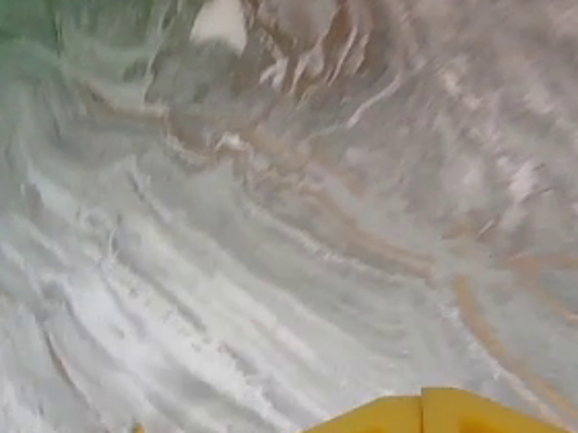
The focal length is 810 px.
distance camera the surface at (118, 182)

25.2 cm

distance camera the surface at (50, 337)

26.0 cm

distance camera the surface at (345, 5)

21.4 cm

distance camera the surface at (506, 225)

18.3 cm

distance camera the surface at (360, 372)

20.1 cm

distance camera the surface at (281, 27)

22.5 cm

